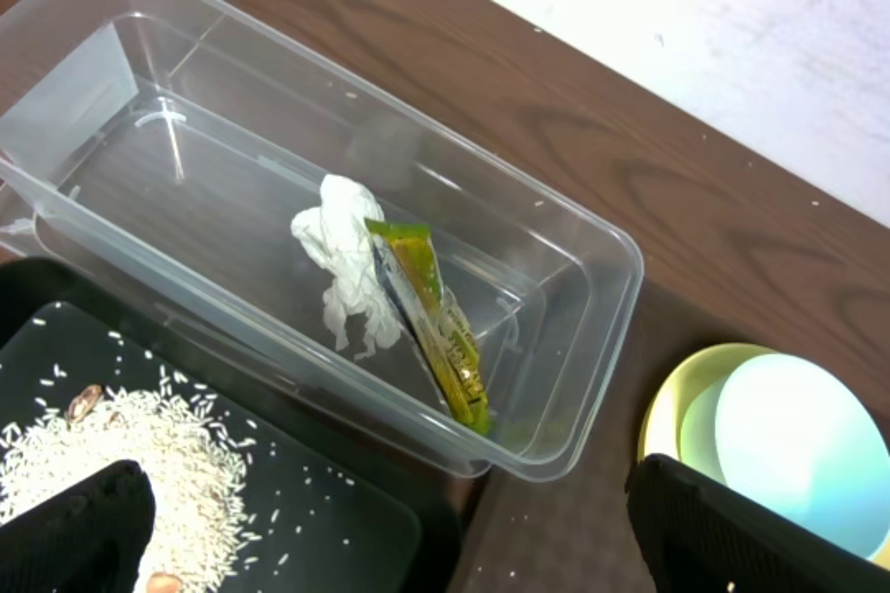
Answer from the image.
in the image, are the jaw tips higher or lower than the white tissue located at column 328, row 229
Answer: lower
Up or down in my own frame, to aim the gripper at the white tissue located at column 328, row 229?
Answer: down
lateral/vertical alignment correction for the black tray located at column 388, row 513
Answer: right by 0.002 metres and down by 0.167 metres
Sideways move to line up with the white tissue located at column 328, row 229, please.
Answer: left by 0.033 metres
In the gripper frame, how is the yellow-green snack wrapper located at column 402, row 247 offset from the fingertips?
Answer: right by 0.010 metres, down by 0.039 metres and forward by 0.221 metres
